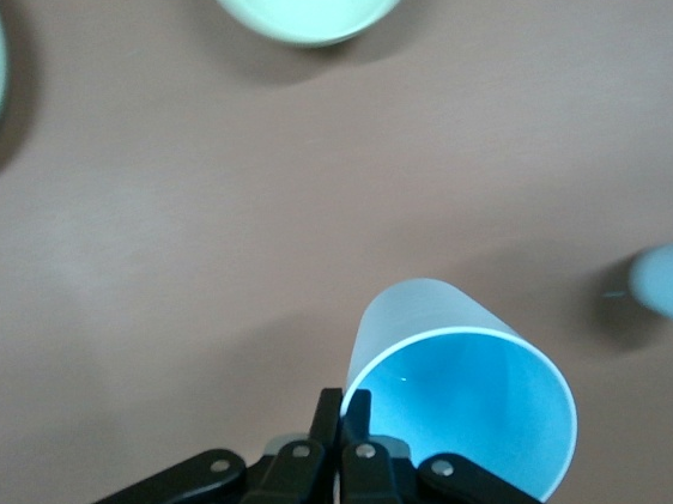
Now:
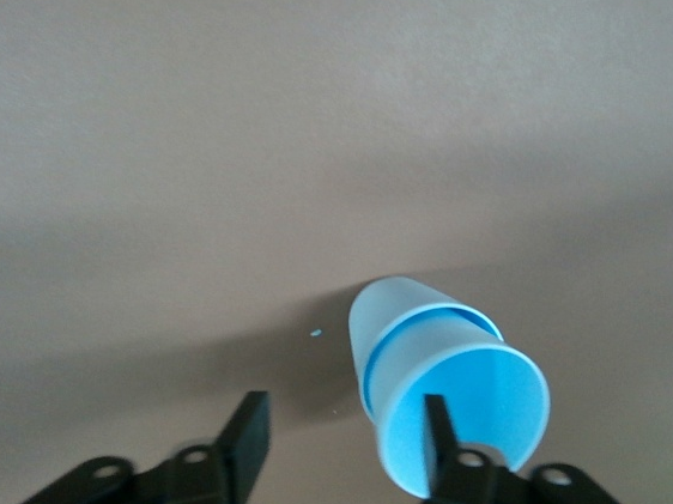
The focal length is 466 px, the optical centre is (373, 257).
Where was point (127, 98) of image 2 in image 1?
[486, 140]
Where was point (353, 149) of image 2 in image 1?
[631, 151]
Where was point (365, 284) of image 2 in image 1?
[649, 251]
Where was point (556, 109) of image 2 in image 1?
out of view
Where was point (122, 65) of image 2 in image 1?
[482, 119]
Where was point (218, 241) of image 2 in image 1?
[546, 230]
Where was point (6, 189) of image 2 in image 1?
[417, 211]
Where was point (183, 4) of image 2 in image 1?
[516, 74]
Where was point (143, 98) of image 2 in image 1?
[495, 138]
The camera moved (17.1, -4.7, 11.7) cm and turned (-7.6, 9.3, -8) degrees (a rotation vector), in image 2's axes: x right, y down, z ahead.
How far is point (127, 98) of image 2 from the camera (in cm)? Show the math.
Same point in image 1: (486, 140)
Lens distortion: small
Corrected for the turn = (486, 140) rotated by (7.6, -9.3, 8) degrees = (431, 88)
Shift in x = 431 − 127 = 304 px
Pixels from centre = 431 − 373 = 58 px
Depth = (focal length × move right − pixels from centre × move ahead) ÷ shift = (466 × 17.1 − 58 × 11.7) ÷ 304 = (7968.6 − 678.6) ÷ 304 = 7290 ÷ 304 = 24.0 cm
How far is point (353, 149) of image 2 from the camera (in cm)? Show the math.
Same point in image 1: (631, 151)
Lens distortion: small
Corrected for the turn = (631, 151) rotated by (7.6, -9.3, 8) degrees = (562, 125)
Shift in x = 562 − 353 = 209 px
Pixels from centre = 562 − 373 = 189 px
Depth = (focal length × move right − pixels from centre × move ahead) ÷ shift = (466 × 17.1 − 189 × 11.7) ÷ 209 = (7968.6 − 2211.3) ÷ 209 = 5757.3 ÷ 209 = 27.5 cm
